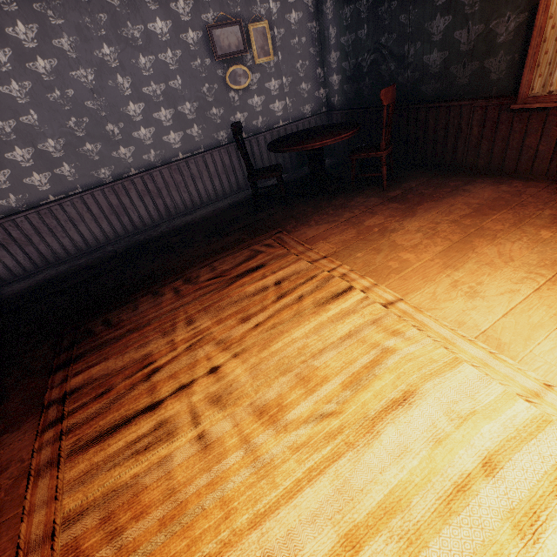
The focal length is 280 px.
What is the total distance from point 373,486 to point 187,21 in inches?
224

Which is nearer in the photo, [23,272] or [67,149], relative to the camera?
[67,149]

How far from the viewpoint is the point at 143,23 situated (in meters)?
3.81

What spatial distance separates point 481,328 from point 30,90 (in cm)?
553

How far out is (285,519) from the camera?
47.2 inches

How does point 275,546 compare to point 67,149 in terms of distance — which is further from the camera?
point 67,149

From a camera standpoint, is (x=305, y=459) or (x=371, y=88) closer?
(x=305, y=459)

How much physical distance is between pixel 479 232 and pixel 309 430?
2.43 metres

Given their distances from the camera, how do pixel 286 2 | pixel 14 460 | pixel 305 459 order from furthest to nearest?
1. pixel 286 2
2. pixel 14 460
3. pixel 305 459

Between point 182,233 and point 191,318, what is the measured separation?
2.23 m

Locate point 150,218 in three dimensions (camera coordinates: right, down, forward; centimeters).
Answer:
(-221, -104, 484)

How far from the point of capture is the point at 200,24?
4.11m

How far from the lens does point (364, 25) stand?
4215mm

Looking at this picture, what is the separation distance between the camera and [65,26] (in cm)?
348

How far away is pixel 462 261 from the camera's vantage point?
2.36 m

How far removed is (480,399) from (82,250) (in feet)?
17.6

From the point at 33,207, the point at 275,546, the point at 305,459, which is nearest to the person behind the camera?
the point at 275,546

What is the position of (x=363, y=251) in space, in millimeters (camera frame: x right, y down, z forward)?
(855, -268, 2807)

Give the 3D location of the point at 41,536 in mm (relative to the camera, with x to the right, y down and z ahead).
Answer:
(-1163, 1266, 1366)

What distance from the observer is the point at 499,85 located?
3180 millimetres

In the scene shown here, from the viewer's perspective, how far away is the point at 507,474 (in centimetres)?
115

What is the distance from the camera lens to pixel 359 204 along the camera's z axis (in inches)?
148

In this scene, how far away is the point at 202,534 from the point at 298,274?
1.91m
